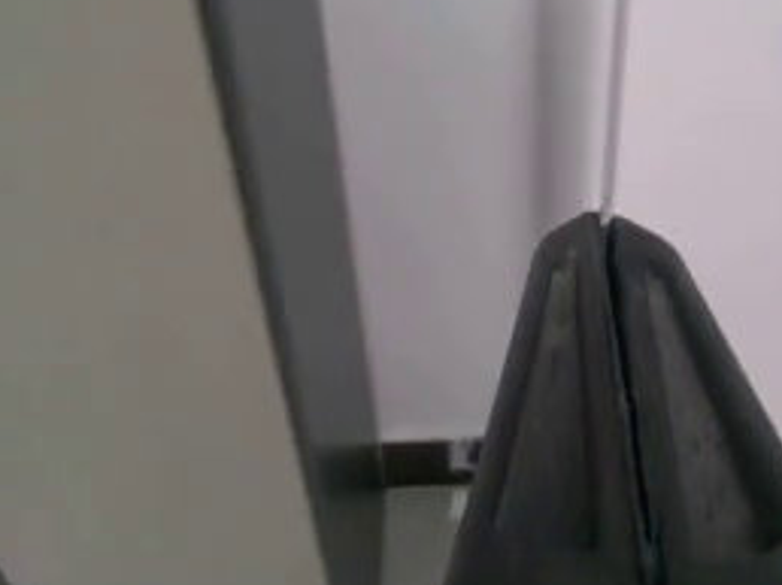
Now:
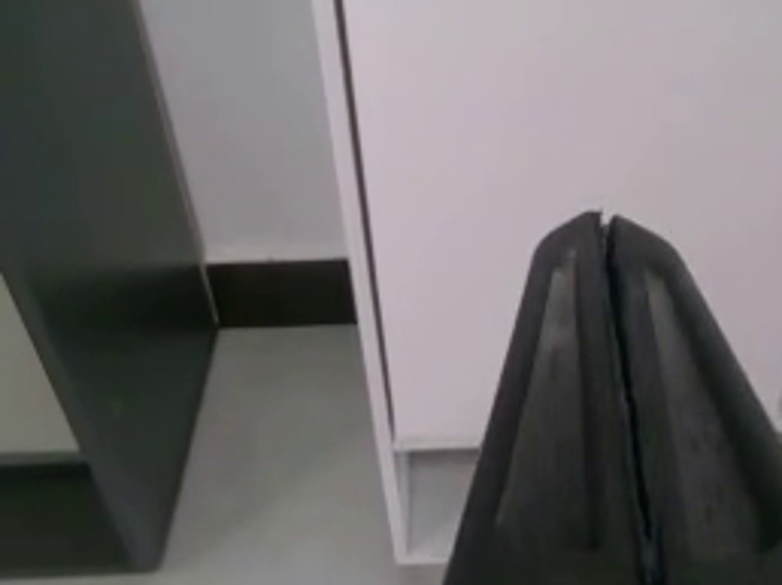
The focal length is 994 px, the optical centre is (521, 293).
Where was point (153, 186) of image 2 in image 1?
[363, 405]
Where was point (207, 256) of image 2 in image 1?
[384, 434]
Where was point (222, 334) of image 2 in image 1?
[388, 494]
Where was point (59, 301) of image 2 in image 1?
[339, 540]
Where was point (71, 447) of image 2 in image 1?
out of view
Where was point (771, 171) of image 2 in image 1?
out of view
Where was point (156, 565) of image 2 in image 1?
out of view
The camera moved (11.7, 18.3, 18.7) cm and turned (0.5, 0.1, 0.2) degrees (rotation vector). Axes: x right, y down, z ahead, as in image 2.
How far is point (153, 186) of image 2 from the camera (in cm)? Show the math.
Same point in image 1: (363, 405)
Lens distortion: small
With the camera's turn undone = (363, 405) rotated by (-0.5, -0.1, -0.2) degrees = (361, 414)
Shift in y = 414 - 186 = 228 px
Pixels from centre = 414 - 293 = 121 px
Depth = (focal length * move down - pixels from centre * move ahead) / shift = (994 * 18.3 - 121 * 18.7) / 228 = (18190.2 - 2262.7) / 228 = 15927.5 / 228 = 69.9 cm
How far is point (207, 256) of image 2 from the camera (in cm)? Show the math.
Same point in image 1: (384, 434)
Lens distortion: small
With the camera's turn undone = (384, 434) rotated by (-0.5, -0.1, -0.2) degrees = (383, 443)
Shift in y = 443 - 256 = 187 px
Pixels from centre = 443 - 293 = 150 px
Depth = (focal length * move down - pixels from centre * move ahead) / shift = (994 * 18.3 - 150 * 18.7) / 187 = (18190.2 - 2805) / 187 = 15385.2 / 187 = 82.3 cm
